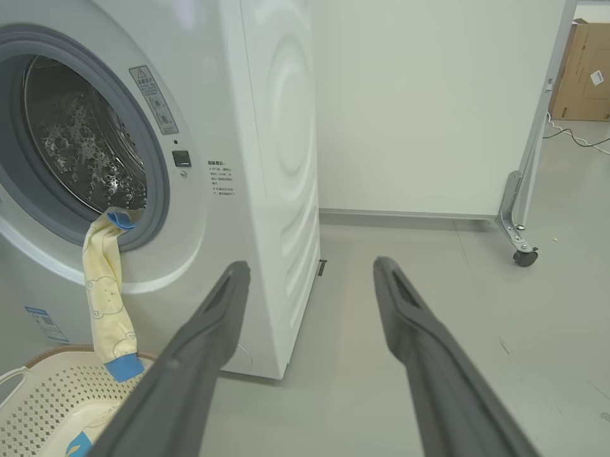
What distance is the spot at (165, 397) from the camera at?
roughly 66 millimeters

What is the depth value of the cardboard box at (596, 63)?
roughly 2079 millimeters

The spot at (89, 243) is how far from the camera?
roughly 522 millimeters

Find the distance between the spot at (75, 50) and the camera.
roughly 366 millimeters

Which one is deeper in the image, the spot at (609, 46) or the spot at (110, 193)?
the spot at (609, 46)

